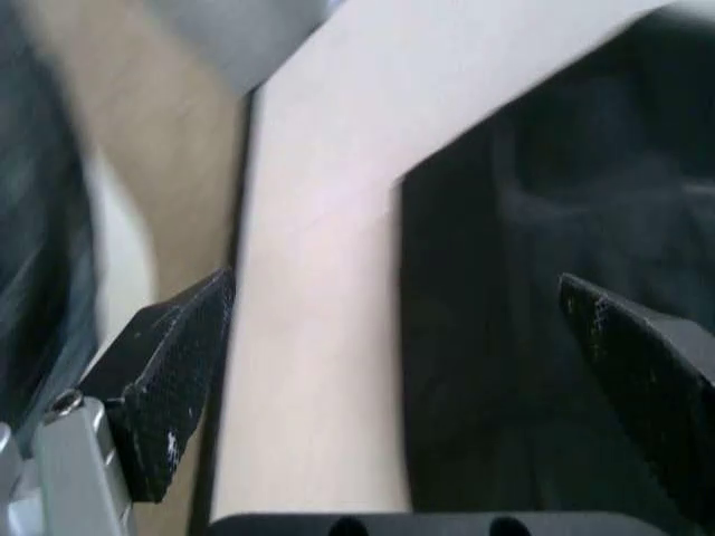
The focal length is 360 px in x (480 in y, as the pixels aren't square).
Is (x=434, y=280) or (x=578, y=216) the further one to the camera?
(x=434, y=280)

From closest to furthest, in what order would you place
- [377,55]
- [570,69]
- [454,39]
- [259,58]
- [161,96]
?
[570,69] → [454,39] → [377,55] → [161,96] → [259,58]

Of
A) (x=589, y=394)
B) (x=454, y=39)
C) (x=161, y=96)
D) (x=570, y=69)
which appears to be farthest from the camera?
(x=161, y=96)

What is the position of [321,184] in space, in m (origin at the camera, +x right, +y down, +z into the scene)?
(-0.048, -0.101, 0.566)

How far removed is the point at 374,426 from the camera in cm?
38.5

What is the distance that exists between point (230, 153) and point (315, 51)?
245mm

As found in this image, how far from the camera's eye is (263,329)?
0.565m

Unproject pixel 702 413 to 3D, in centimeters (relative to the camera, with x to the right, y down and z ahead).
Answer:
(6.7, 2.1, 6.9)

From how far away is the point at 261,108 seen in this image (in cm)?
77.2

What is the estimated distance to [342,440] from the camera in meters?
0.406

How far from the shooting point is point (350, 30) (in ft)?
2.061

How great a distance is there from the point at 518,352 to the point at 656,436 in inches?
8.15

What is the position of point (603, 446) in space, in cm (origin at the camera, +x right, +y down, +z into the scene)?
(16.5, 8.6, 23.4)

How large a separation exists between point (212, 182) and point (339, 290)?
0.391 m

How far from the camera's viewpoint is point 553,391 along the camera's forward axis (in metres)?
0.257

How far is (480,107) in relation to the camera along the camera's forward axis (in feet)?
1.332

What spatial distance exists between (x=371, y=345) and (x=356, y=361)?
0.023 meters

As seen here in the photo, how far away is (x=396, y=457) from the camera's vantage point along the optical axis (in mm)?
360

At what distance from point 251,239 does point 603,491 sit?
0.571m

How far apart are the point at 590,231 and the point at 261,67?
33.64 inches

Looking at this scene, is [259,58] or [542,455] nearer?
[542,455]

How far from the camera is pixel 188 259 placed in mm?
649

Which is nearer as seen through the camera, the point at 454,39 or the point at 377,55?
the point at 454,39
